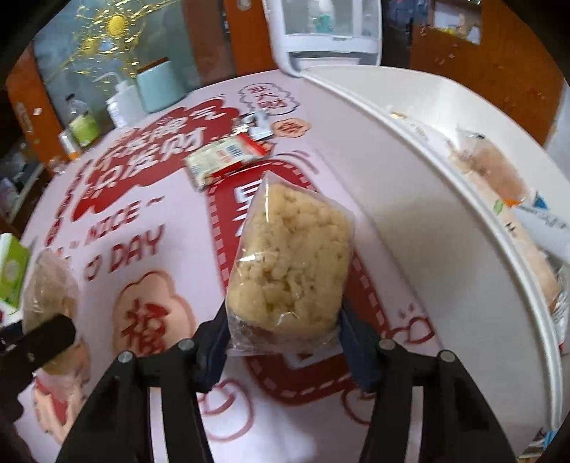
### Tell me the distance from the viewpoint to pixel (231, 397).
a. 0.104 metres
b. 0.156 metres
a

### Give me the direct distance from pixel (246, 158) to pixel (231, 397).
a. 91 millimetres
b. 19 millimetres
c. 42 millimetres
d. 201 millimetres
d

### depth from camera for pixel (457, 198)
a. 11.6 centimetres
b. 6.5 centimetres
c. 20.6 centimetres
b

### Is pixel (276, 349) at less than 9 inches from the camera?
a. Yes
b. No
a

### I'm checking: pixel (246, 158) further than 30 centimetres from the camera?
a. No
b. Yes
a

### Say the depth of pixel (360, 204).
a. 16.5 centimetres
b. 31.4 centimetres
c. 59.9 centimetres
a

